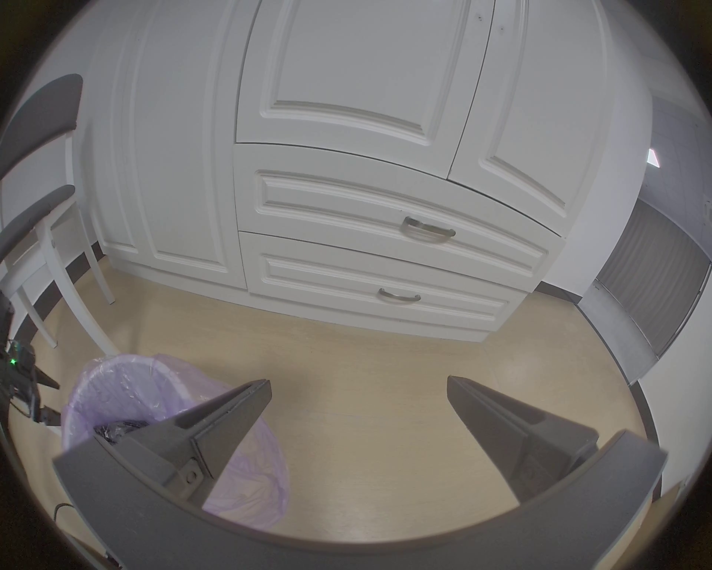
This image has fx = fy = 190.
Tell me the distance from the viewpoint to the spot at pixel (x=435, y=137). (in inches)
10.3 in.

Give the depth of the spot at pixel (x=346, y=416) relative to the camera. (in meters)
0.375 m.

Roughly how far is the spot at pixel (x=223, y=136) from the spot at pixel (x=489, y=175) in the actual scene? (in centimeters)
50.8 cm.

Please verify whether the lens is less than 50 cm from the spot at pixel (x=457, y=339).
No.

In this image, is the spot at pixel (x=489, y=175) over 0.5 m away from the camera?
No.

